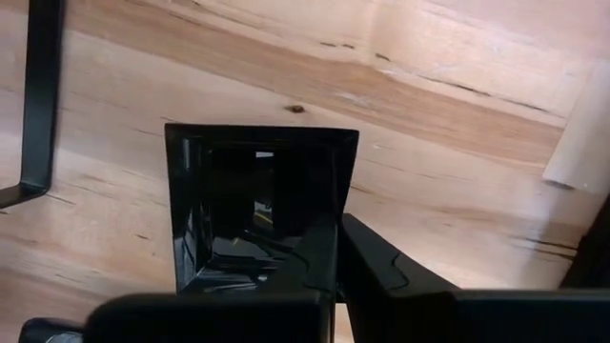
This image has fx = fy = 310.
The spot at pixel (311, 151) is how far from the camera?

About 11.3 cm from the camera.

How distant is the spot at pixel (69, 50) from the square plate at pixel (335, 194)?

Estimated: 10.8 cm.

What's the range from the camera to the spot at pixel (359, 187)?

I'd say 11.6 cm.

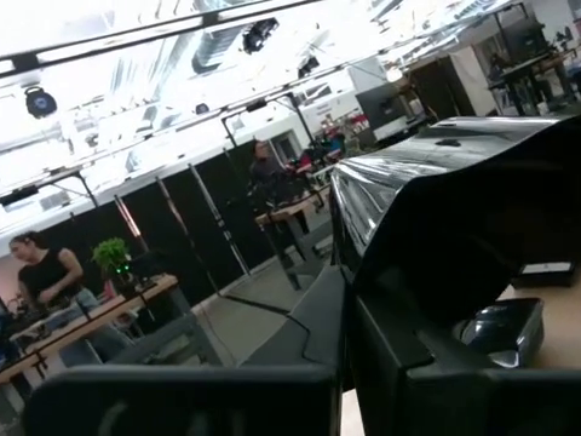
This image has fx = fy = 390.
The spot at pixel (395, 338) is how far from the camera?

About 6.7 cm from the camera.

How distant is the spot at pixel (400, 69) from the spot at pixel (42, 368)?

Estimated: 463.1 cm.

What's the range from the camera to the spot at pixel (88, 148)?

I'd say 447.4 cm.

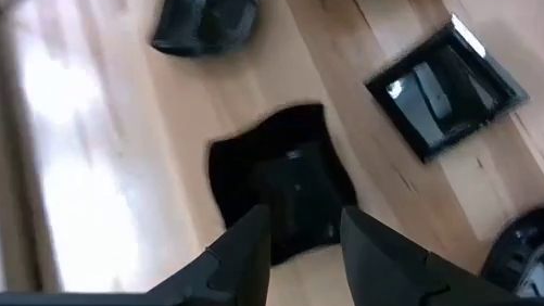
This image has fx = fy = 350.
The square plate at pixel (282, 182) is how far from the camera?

About 23.7 cm from the camera.

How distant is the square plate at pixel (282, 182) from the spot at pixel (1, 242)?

Estimated: 30.2 cm.

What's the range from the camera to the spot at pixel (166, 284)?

I'd say 6.0 cm.

